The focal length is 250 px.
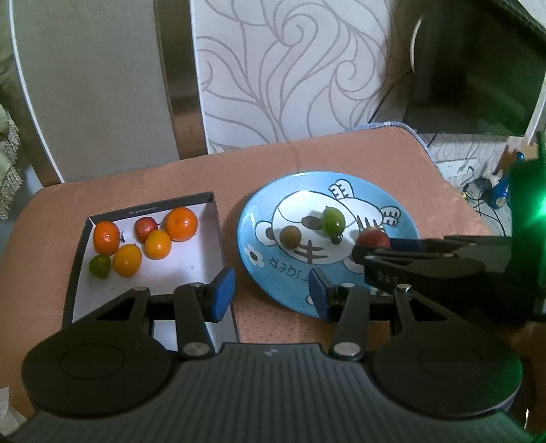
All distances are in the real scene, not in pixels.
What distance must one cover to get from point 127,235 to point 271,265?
0.184 m

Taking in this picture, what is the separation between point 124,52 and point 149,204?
0.268 m

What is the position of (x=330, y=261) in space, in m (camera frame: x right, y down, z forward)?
(0.063, 0.052, 0.272)

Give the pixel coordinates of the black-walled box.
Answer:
(215, 235)

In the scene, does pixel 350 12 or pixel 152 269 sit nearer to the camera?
pixel 152 269

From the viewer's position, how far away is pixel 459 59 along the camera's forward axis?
0.407 meters

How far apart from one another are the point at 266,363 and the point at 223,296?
0.195ft

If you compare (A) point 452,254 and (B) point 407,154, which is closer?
(A) point 452,254

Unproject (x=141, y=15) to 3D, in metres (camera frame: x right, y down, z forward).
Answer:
(-0.204, -0.309, 0.265)

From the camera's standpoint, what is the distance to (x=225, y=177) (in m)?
0.382

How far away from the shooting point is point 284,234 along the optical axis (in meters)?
0.275

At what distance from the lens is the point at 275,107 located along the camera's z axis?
0.515 metres

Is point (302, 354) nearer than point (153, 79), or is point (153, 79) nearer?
point (302, 354)

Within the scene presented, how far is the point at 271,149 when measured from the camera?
0.438m

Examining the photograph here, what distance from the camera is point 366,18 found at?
1.308 feet

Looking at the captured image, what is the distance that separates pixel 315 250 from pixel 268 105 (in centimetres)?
35.7

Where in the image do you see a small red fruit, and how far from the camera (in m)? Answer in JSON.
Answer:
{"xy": [146, 229], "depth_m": 0.271}

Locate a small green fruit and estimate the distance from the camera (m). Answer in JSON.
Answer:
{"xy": [100, 266], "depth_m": 0.240}

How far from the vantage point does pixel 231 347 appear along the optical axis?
0.203 feet

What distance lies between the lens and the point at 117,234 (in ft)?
0.881
